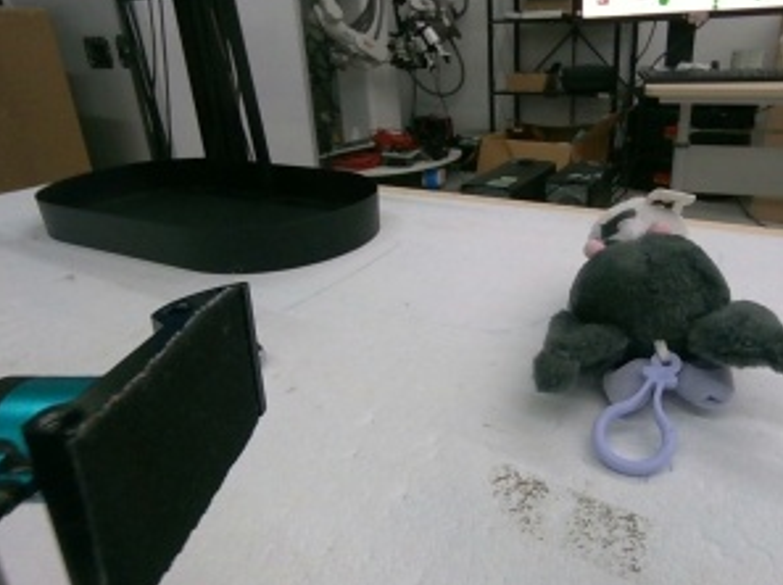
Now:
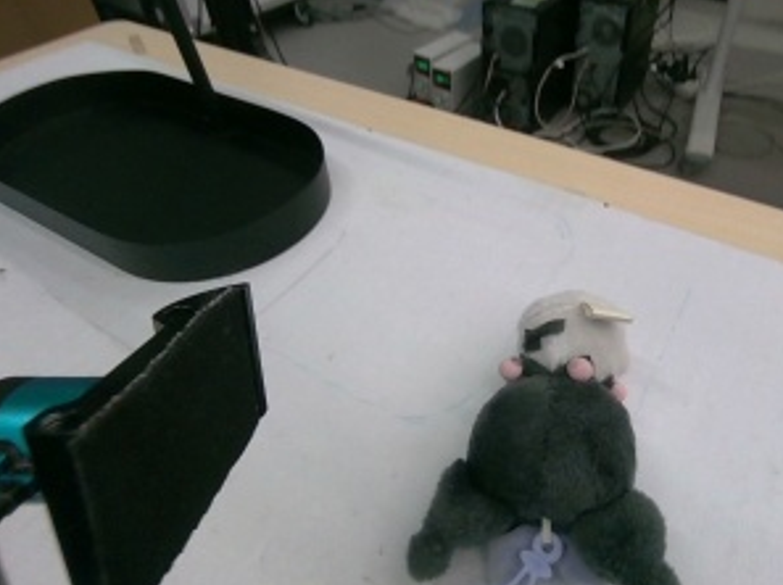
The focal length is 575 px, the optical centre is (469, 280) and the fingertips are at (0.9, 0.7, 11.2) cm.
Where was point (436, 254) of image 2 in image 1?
[487, 248]
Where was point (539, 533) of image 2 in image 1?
[655, 353]
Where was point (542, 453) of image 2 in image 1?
[648, 268]
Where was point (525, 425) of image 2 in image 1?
[626, 255]
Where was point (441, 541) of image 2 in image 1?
[567, 350]
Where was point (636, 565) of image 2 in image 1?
[762, 332]
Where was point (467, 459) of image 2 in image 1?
[572, 307]
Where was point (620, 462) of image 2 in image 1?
[716, 275]
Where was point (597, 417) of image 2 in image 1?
[687, 245]
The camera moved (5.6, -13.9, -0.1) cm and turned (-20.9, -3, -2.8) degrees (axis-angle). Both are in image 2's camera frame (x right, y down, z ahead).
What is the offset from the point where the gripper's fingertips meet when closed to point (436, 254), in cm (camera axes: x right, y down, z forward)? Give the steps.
Same point in image 1: (487, 248)
Lens distortion: small
Without the rotation = (487, 248) rotated by (20.9, 3, 2.8) degrees = (528, 24)
Shift in y = 24 - 254 = -230 px
Pixels from centre = 24 - 280 = -256 px
Depth = (focal length × move down - pixels from centre × move ahead) / shift = (575 × (-13.9) - (-256) × (-0.1)) / (-230) = (-7992.5 - 25.6) / (-230) = -8018.1 / (-230) = 34.9 cm
Right of the camera = (x - centre x) × depth / focal length = (436 - 469) × 34.9 / 575 = -2.0 cm
Down from the camera = (y - centre y) × depth / focal length = (254 - 280) × 34.9 / 575 = -1.6 cm
From the fingertips = (right, down, depth) - fingertips = (-2.0, -1.6, 34.9) - (0.9, 0.7, 11.2) = (-2.9, -2.3, 23.7) cm
Would closing now pinch that exact spot? no
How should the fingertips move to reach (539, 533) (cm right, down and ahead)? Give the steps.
Same point in image 1: (655, 353)
Lens distortion: small
Without the rotation = (655, 353) rotated by (20.9, 3, 2.8) degrees = (694, 150)
Shift in y = 150 - 533 = -383 px
Pixels from centre = 150 - 280 = -130 px
Depth = (focal length × move down - pixels from centre × move ahead) / shift = (575 × (-13.9) - (-130) × (-0.1)) / (-383) = (-7992.5 - 13) / (-383) = -8005.5 / (-383) = 20.9 cm
Right of the camera = (x - centre x) × depth / focal length = (539 - 469) × 20.9 / 575 = 2.5 cm
Down from the camera = (y - centre y) × depth / focal length = (533 - 280) × 20.9 / 575 = 9.2 cm
From the fingertips = (right, down, depth) - fingertips = (2.5, 9.2, 20.9) - (0.9, 0.7, 11.2) = (1.6, 8.5, 9.7) cm
Would closing now pinch that exact spot? no
